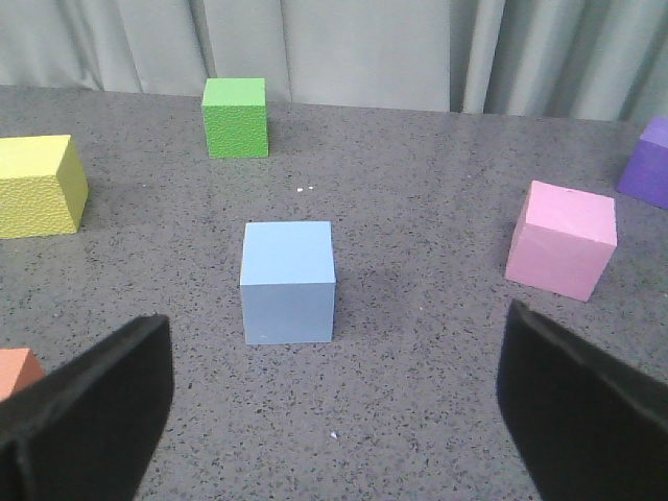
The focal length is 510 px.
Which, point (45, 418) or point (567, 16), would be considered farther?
point (567, 16)

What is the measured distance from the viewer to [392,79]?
613 mm

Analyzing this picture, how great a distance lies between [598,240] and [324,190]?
0.799 feet

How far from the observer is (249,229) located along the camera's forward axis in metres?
0.358

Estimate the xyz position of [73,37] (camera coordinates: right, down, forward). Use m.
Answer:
(-0.309, -0.225, 0.610)

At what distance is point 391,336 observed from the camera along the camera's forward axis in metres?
0.367

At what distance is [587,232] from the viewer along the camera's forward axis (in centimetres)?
36.8

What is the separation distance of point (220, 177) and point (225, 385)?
23.6cm

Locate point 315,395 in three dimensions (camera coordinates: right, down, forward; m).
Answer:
(-0.012, 0.108, 0.329)

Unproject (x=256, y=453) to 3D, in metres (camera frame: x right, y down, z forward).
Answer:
(-0.046, 0.132, 0.300)

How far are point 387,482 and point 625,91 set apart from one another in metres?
0.550

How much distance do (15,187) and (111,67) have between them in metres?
0.280

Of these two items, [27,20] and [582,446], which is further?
[27,20]

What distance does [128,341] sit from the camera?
87mm

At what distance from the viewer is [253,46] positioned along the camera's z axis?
23.14 inches

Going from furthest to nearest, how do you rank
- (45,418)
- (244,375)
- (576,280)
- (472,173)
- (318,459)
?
1. (472,173)
2. (576,280)
3. (244,375)
4. (318,459)
5. (45,418)

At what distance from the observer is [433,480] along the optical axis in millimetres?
291

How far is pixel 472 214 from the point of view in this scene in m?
0.477

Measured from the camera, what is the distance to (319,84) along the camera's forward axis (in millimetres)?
628

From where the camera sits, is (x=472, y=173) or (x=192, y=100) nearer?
(x=472, y=173)

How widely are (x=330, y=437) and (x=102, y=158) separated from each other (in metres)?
0.378

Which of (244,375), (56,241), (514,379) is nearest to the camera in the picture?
(514,379)
